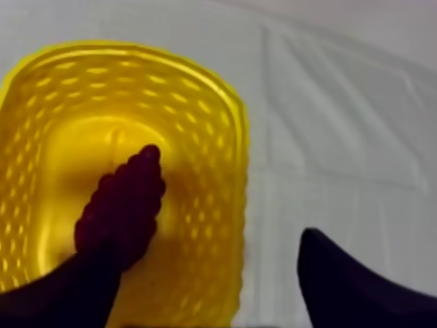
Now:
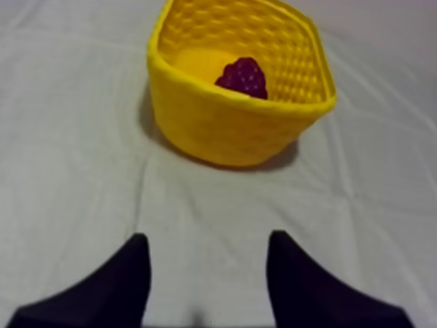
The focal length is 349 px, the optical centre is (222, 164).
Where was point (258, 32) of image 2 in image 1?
[164, 95]
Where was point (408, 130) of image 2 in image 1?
[382, 191]
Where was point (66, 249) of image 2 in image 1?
out of view
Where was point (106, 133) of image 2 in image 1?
out of view
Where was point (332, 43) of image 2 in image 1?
[303, 44]
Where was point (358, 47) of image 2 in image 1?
[343, 44]
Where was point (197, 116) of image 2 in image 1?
out of view
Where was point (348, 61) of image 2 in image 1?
[321, 77]
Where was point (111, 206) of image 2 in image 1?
out of view
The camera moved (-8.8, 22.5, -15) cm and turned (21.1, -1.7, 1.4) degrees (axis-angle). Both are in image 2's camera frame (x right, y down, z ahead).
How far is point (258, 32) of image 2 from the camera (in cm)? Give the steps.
In image 1: (164, 95)
Lens distortion: too large to triangulate
Depth by eye ≈ 43.7 cm
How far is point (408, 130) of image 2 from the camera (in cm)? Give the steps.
In image 1: (382, 191)
Lens distortion: too large to triangulate
Depth by eye ≈ 50.6 cm
